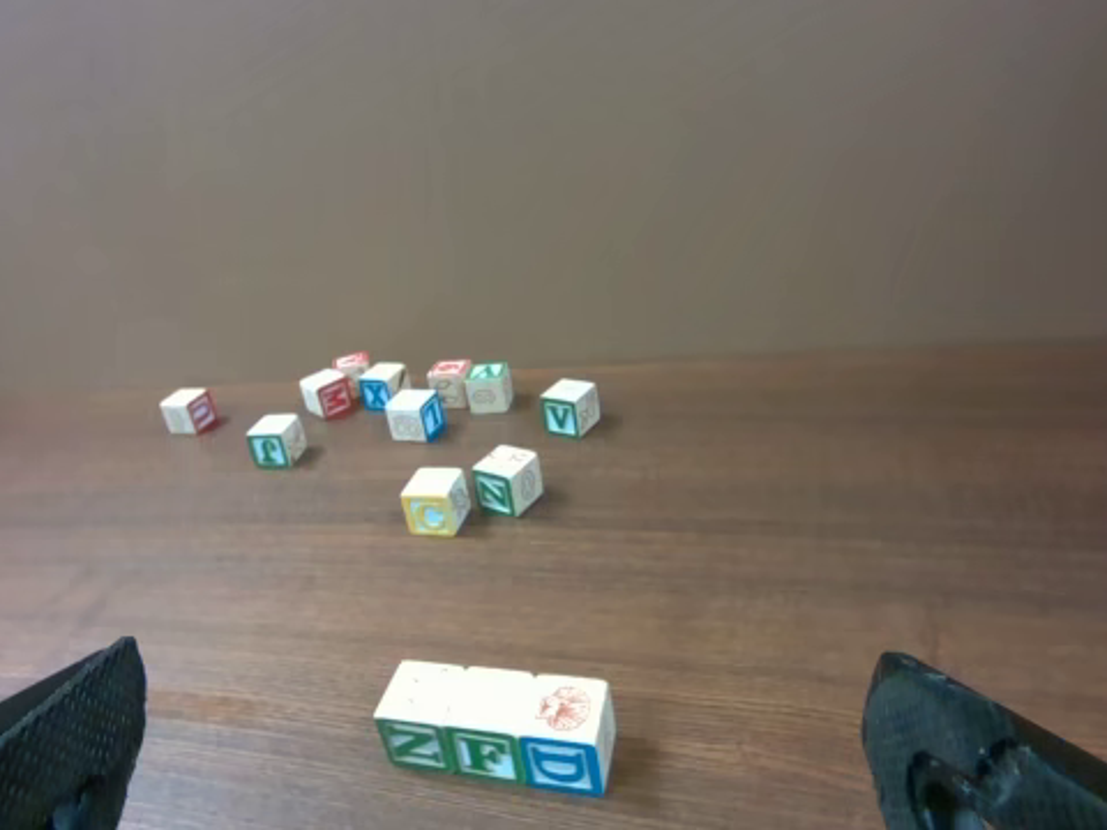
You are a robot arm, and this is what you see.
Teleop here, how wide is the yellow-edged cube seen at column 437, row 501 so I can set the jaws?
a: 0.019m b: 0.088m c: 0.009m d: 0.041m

d: 0.041m

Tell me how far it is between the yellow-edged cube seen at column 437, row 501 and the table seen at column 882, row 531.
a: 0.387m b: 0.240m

b: 0.240m

